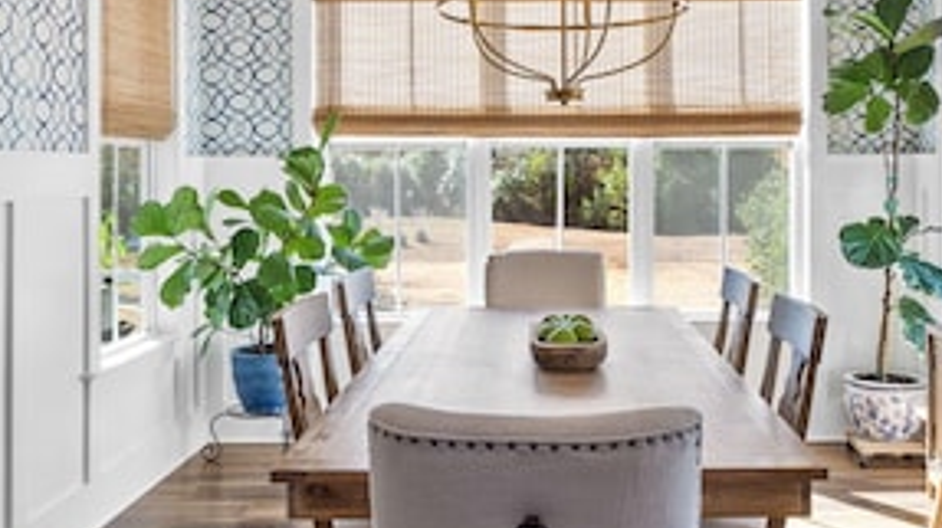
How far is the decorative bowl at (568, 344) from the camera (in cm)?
298.8
